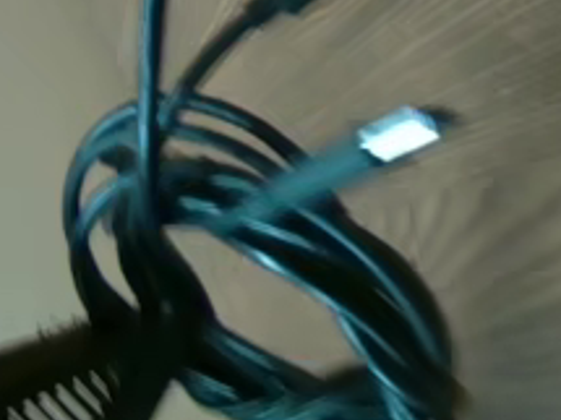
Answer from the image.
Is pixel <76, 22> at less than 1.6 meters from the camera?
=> yes
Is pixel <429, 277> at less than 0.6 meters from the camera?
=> yes
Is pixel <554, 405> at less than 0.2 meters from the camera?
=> no
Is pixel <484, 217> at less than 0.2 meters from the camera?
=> no
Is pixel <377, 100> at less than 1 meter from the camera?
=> yes
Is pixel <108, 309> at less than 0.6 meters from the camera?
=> yes
